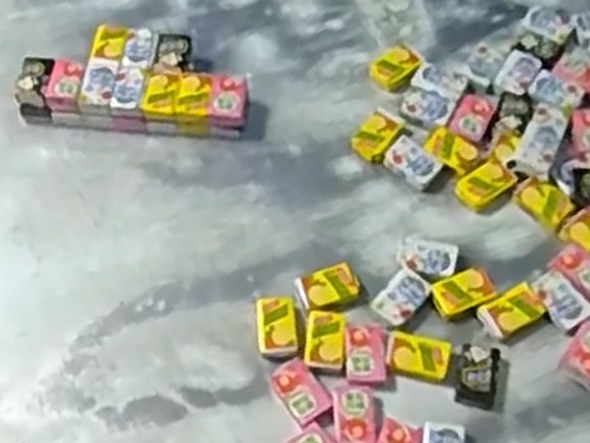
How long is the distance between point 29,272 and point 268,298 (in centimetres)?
11.6

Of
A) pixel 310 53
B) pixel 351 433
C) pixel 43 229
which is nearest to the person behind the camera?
pixel 351 433

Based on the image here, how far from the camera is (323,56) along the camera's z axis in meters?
0.508

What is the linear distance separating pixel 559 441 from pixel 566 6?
0.822 ft

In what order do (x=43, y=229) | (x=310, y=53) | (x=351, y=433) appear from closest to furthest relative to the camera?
(x=351, y=433) → (x=43, y=229) → (x=310, y=53)

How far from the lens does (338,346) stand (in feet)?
1.367

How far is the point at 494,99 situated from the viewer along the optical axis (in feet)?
1.586

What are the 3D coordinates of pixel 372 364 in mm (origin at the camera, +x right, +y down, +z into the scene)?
(34, 63, 414)

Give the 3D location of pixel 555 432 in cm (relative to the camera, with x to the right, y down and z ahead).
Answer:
(11.1, 9.0, 40.6)

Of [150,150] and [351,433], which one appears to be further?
[150,150]

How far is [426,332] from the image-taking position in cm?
42.6

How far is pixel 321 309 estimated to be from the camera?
42.5 cm

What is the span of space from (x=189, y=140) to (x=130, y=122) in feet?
0.104

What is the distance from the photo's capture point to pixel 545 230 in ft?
1.476

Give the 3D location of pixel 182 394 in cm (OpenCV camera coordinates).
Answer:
(-5.0, 7.6, 41.1)

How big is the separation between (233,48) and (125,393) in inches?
7.96

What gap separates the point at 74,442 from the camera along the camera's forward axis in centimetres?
40.3

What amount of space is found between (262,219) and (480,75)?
14.1 cm

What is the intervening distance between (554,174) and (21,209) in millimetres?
263

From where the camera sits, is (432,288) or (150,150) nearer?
(432,288)

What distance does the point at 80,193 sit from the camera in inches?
18.31

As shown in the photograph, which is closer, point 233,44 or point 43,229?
point 43,229

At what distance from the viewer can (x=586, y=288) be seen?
43.0 centimetres
